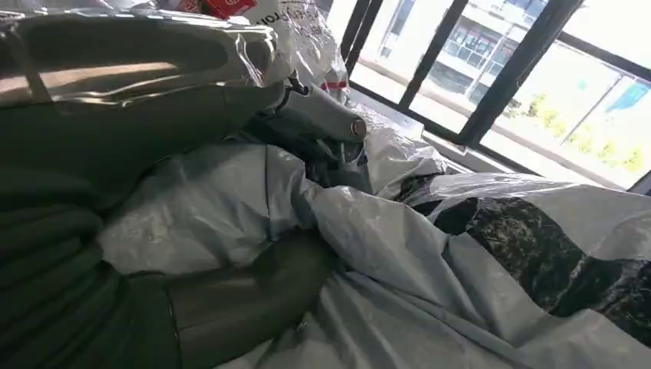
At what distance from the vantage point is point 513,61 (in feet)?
4.783

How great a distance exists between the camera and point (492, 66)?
1508mm

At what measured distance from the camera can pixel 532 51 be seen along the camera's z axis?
1415 mm

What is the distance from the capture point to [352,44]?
1.669 metres

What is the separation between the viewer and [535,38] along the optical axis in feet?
4.567
